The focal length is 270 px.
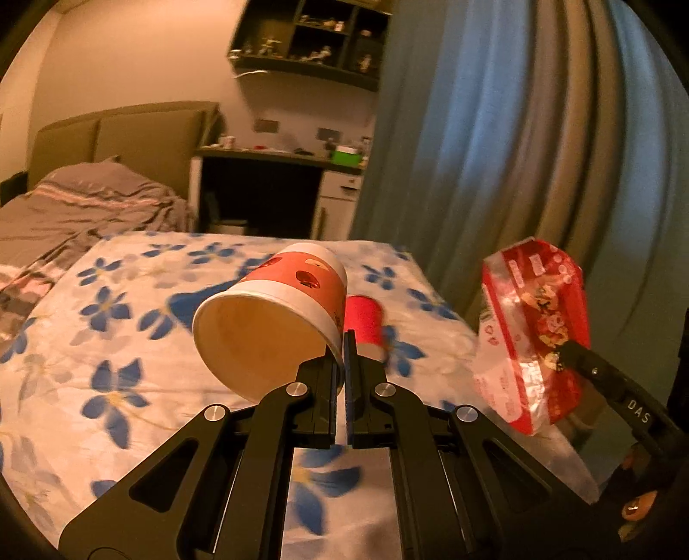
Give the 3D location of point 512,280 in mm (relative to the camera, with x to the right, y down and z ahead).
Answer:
(135, 5, 176)

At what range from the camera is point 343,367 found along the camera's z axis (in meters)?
0.10

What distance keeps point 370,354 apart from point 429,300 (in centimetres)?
26.9

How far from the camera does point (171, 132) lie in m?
1.18

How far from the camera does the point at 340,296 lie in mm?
129

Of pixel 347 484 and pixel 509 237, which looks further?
pixel 509 237

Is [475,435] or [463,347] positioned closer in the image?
[475,435]

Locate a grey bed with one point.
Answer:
(77, 202)

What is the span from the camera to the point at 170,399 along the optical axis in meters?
0.20

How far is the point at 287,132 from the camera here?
1637 mm

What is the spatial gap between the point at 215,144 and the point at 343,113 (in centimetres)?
93.4

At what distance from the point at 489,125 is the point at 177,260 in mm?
797

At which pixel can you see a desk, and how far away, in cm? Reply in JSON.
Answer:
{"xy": [279, 173], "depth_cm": 142.4}

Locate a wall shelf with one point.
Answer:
(310,38)

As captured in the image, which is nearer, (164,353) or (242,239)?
(164,353)

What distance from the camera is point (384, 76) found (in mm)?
1111

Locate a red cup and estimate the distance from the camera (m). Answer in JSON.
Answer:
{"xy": [366, 318], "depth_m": 0.318}

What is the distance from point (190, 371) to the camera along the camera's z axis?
0.792ft

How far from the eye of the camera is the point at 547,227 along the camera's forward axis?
384mm

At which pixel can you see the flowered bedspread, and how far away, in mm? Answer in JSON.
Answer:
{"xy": [129, 345], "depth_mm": 236}

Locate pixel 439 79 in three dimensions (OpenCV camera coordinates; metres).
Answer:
(0.357, -0.706, 0.707)

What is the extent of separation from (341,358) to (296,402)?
0.099ft
